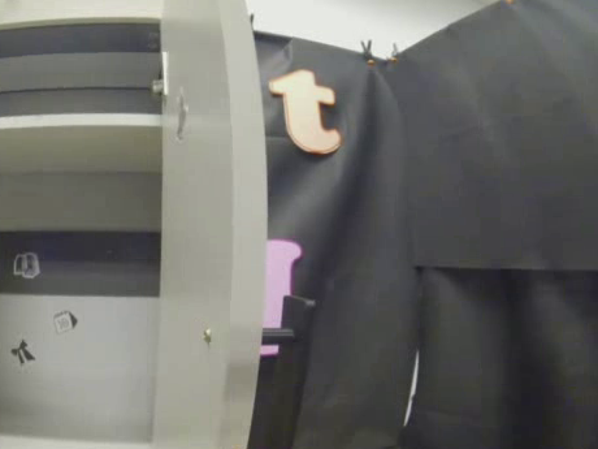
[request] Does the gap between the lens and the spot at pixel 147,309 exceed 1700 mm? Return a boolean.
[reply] false
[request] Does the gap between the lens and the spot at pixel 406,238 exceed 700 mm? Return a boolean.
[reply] true
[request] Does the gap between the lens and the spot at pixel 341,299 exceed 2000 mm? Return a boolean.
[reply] false
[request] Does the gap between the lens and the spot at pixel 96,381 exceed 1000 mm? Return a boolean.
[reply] false
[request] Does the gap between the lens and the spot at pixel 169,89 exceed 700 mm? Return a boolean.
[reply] false
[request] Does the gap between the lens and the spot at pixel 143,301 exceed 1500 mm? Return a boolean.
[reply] false
